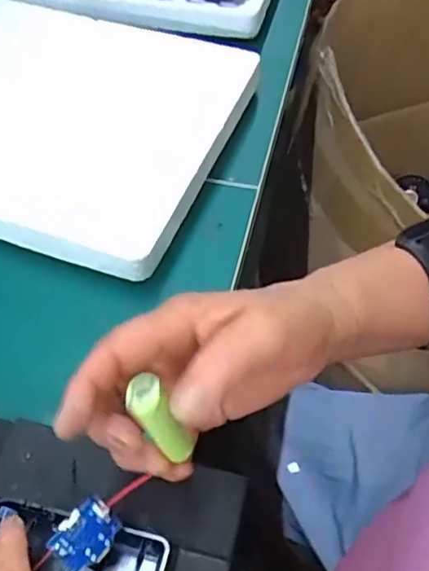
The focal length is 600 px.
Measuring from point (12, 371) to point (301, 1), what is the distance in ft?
1.684

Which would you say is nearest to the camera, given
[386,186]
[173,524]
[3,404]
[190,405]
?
[190,405]

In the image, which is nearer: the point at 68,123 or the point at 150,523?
the point at 150,523

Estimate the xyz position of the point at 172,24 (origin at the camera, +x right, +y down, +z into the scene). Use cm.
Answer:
(-3.9, -24.2, 57.1)

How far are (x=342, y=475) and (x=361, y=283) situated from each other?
0.339 meters

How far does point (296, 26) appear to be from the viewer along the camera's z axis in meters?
0.641

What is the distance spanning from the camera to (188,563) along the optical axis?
0.976ft

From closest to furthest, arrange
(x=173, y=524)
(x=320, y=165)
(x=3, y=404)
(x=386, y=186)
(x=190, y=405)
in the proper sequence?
(x=190, y=405) < (x=173, y=524) < (x=3, y=404) < (x=386, y=186) < (x=320, y=165)

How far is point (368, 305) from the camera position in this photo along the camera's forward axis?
0.311 m

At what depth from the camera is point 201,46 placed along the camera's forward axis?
21.34 inches

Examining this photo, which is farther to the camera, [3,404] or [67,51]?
[67,51]

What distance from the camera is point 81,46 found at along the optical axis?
57.5cm

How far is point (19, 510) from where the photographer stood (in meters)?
0.299

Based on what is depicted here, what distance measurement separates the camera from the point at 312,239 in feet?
2.336

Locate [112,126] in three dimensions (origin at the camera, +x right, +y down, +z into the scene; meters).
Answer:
(-0.103, -0.158, 0.609)

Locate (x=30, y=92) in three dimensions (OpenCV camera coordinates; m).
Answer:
(-0.181, -0.190, 0.599)

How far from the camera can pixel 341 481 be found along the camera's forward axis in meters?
0.591

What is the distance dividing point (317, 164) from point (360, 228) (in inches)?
4.32

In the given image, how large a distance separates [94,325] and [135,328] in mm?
162

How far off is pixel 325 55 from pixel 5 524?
0.576 meters

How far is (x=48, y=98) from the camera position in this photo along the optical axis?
1.973 feet

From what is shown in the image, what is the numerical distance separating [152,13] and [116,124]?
0.349 feet

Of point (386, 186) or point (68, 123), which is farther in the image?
point (68, 123)
